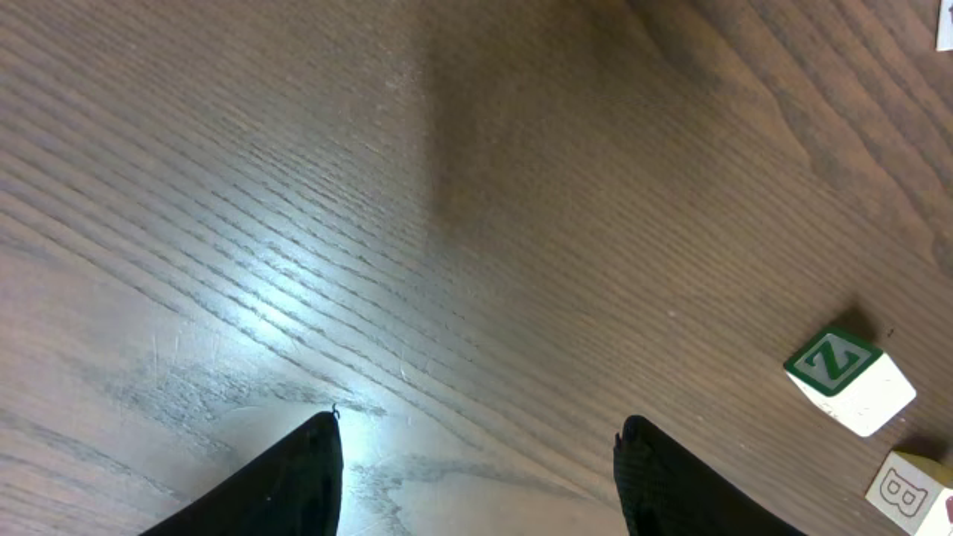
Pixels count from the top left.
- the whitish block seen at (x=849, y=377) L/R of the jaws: right
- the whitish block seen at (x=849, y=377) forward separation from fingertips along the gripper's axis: 0.092 m
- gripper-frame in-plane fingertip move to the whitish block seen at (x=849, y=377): 0.158 m right and 0.059 m down
